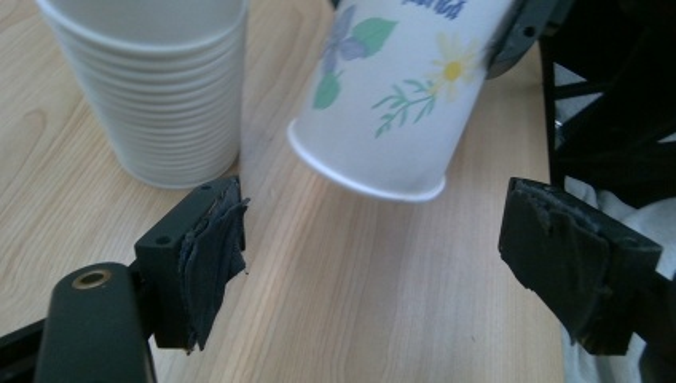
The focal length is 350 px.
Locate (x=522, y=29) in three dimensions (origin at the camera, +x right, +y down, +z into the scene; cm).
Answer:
(5.5, -4.9, 10.3)

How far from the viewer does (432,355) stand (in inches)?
7.68

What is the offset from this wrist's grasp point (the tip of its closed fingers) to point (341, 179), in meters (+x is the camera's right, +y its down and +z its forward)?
(-0.008, -0.012, 0.001)

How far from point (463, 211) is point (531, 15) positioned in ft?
0.538

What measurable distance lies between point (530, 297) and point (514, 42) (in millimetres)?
187

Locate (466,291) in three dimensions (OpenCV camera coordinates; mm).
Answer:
(82, 63, 219)

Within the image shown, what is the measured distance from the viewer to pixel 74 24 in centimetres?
11.3

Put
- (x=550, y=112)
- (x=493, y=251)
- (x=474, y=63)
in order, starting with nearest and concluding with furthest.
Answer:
(x=474, y=63)
(x=493, y=251)
(x=550, y=112)

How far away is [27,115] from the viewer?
0.647 ft

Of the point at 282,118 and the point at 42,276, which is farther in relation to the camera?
the point at 282,118

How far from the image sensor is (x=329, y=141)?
11.4 centimetres

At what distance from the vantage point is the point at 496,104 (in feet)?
1.034

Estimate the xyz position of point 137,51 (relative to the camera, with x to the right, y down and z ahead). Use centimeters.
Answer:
(-6.8, -4.8, 11.7)

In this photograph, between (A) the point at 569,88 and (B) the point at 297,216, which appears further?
(A) the point at 569,88

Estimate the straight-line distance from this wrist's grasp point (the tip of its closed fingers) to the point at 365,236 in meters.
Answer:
0.107

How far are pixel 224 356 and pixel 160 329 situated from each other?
120mm

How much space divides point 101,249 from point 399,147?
16.1cm

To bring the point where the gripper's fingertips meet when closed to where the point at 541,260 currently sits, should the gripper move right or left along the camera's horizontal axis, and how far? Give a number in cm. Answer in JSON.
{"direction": "right", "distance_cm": 3.5}

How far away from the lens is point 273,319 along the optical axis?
0.182 meters

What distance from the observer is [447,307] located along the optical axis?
8.30 inches

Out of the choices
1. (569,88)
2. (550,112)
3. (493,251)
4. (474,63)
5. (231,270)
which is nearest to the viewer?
(231,270)

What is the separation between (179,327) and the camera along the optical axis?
0.064 meters

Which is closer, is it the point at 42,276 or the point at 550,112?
the point at 42,276

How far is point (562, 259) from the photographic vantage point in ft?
0.230

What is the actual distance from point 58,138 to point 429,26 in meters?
0.210

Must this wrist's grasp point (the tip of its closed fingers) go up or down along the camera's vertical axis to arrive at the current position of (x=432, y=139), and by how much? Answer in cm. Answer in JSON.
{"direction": "up", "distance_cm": 2.4}

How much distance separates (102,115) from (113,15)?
0.062 meters
